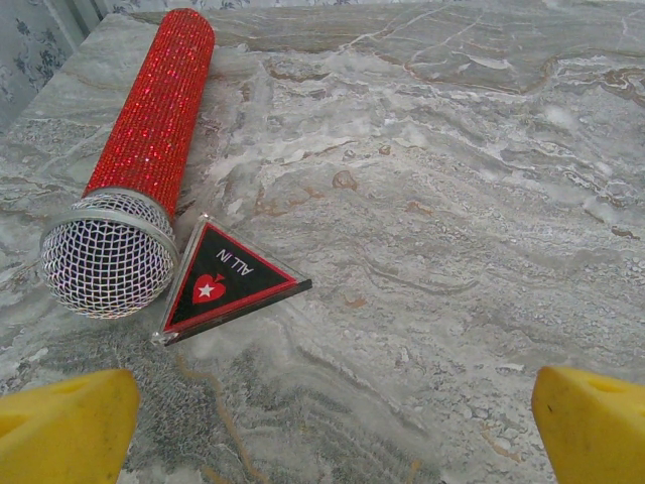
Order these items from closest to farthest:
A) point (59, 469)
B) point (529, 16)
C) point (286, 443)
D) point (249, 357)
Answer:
1. point (59, 469)
2. point (286, 443)
3. point (249, 357)
4. point (529, 16)

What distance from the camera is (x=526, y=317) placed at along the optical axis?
0.542ft

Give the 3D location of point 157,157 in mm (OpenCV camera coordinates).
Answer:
(-81, -41, 189)

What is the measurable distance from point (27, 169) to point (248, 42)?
0.615 feet

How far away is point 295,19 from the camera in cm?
34.1

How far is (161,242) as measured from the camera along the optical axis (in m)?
0.163

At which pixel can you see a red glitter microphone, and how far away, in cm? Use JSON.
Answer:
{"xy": [151, 111], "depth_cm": 20.5}

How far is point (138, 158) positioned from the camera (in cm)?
18.3

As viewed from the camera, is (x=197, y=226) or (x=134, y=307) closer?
(x=134, y=307)

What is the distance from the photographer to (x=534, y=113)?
245mm

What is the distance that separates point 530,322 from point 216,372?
131 millimetres

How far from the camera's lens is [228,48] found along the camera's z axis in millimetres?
317

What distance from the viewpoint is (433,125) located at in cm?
24.4

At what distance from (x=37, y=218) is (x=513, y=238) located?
25.3cm

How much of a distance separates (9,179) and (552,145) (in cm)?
32.5

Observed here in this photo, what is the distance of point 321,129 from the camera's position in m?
0.248

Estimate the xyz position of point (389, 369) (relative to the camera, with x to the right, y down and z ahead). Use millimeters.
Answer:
(25, 50, 156)

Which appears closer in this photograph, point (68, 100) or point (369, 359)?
point (369, 359)
